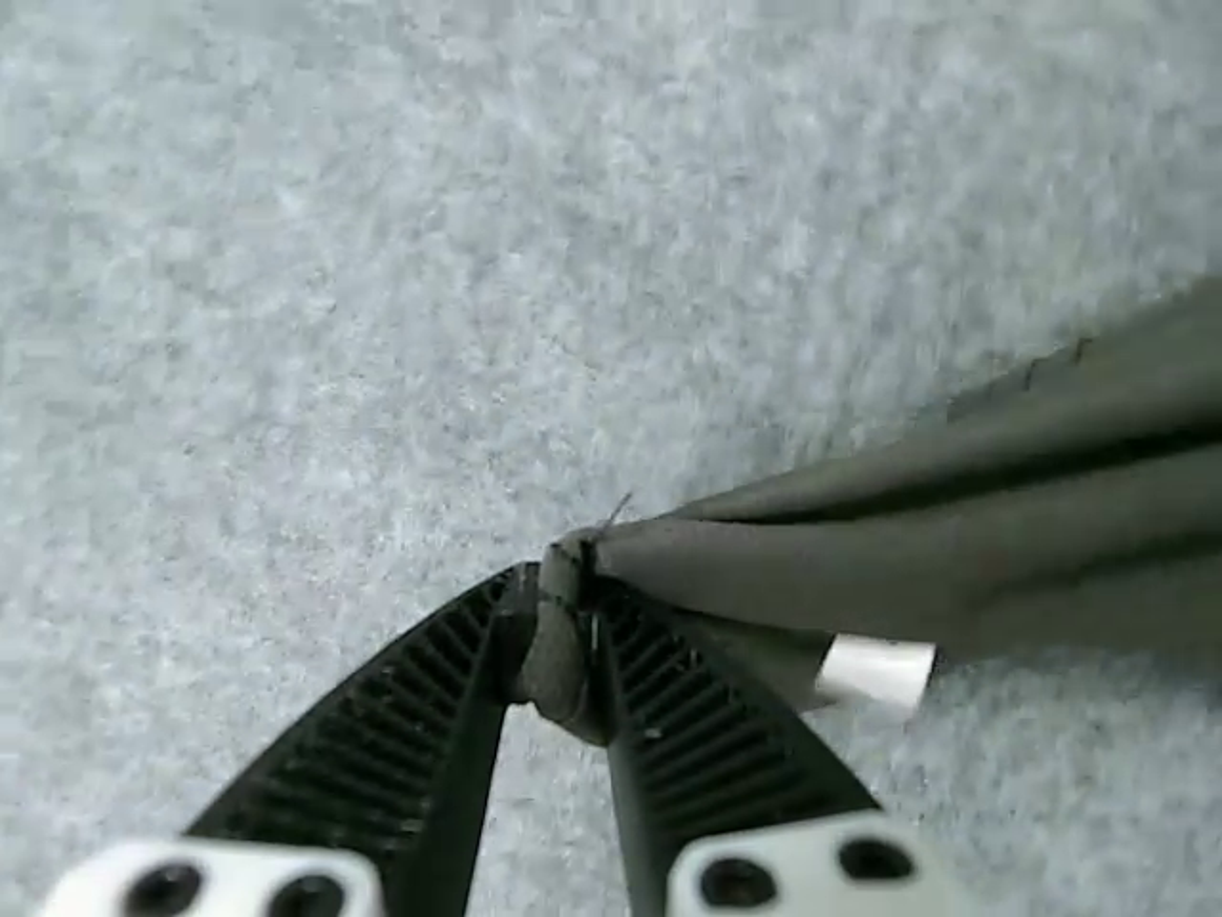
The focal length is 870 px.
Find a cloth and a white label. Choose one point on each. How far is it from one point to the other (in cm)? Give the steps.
Cloth: pixel (955, 537), depth ≈ 13.9 cm
White label: pixel (879, 673), depth ≈ 14.8 cm
Gap across the image ≈ 2.6 cm
Depth gap = 14.8 − 13.9 = 0.9 cm
Distance = √(gap across the image² + depth gap²) = √(2.6² + 0.9²) = 2.8 cm
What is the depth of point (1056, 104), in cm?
14.3
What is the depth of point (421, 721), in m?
0.096
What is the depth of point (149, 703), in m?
0.195
